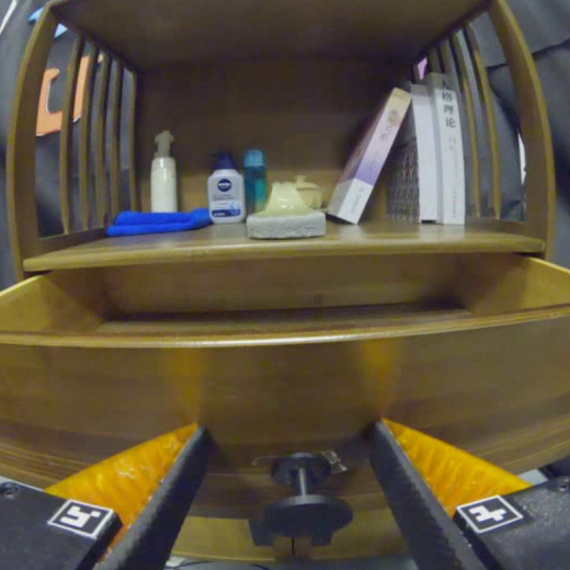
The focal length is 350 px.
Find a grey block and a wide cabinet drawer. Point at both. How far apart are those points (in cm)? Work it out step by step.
Grey block: at (286, 228), depth ≈ 30.6 cm
Wide cabinet drawer: at (278, 382), depth ≈ 13.1 cm
Offset in the image plane ≈ 10.1 cm
Depth offset = 30.6 − 13.1 = 17.5 cm
Straight-line distance = √(offset in the image plane² + depth offset²) = √(10.1² + 17.5²) = 20.2 cm
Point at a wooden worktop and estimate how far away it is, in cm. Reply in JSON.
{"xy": [432, 238], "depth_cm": 30.5}
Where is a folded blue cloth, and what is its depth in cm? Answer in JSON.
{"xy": [157, 221], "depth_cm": 47.6}
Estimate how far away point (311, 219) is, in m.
0.309
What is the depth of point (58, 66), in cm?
70.4
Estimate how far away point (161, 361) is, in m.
0.126
